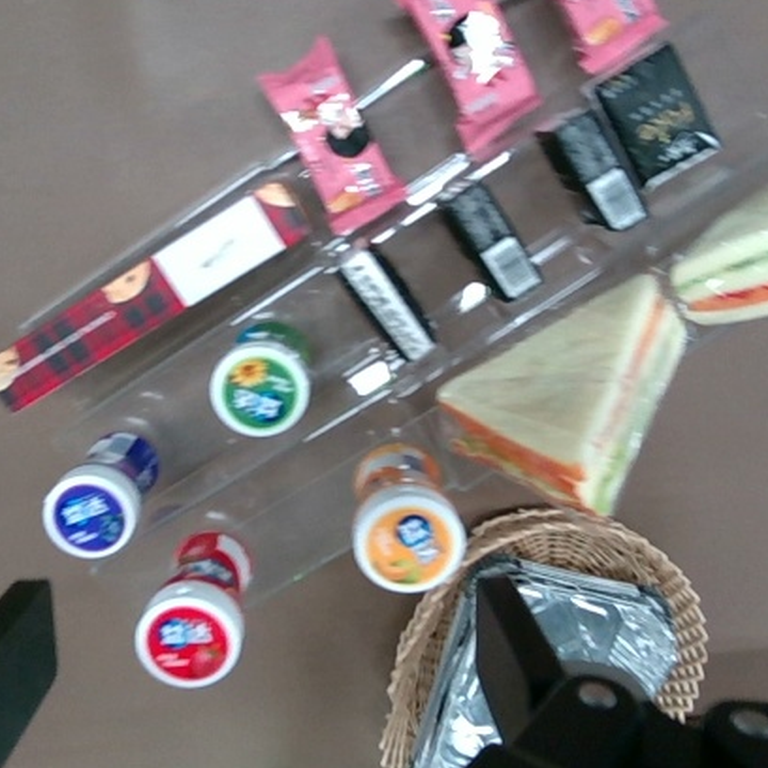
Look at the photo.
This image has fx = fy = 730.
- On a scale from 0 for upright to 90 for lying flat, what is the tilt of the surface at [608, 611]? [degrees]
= 77
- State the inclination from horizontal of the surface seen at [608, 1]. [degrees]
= 2
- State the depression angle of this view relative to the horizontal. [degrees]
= 74
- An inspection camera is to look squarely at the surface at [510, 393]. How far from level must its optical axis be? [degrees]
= 16
